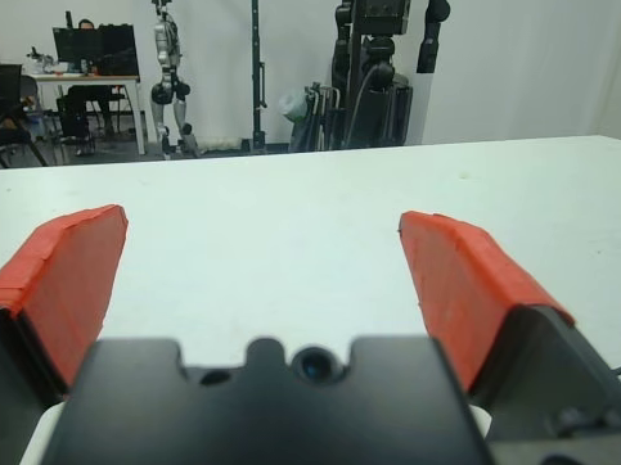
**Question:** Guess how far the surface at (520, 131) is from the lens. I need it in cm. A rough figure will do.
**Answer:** 283 cm

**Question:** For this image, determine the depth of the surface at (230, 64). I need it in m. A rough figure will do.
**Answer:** 2.29 m

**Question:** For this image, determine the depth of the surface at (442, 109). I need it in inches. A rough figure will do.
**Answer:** 105 in

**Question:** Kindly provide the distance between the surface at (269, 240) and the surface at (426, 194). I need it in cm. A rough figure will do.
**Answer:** 26 cm

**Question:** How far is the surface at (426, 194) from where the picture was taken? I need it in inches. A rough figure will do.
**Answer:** 21 in

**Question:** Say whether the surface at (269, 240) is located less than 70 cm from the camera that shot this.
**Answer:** yep

